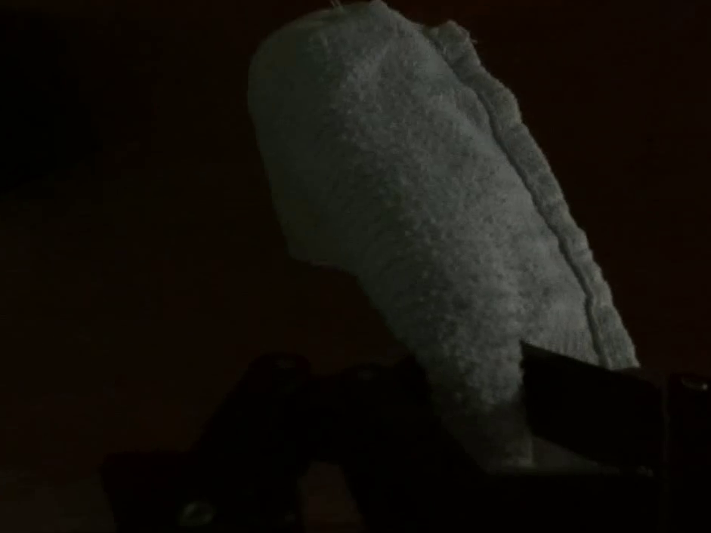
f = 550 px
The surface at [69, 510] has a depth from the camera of 0.470m.
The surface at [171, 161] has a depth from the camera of 0.343m.
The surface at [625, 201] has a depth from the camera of 0.340m.
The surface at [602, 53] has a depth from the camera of 0.305m.
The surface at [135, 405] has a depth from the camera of 0.423m.
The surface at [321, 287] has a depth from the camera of 0.374m.
